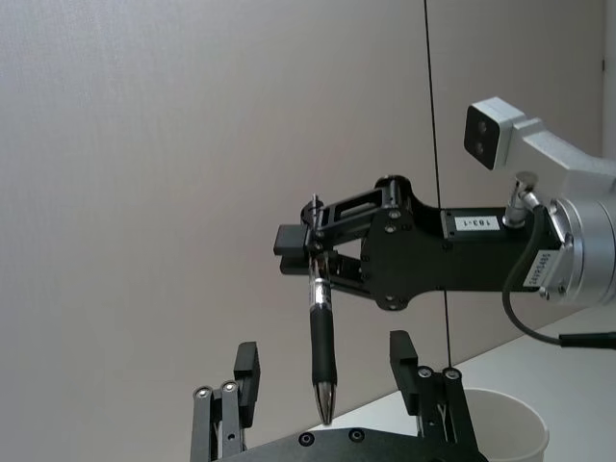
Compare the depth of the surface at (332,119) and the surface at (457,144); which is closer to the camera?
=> the surface at (332,119)
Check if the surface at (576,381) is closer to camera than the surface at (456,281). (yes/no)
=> no
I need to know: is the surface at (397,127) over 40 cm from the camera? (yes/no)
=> yes
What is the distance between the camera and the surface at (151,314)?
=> 39.3 cm
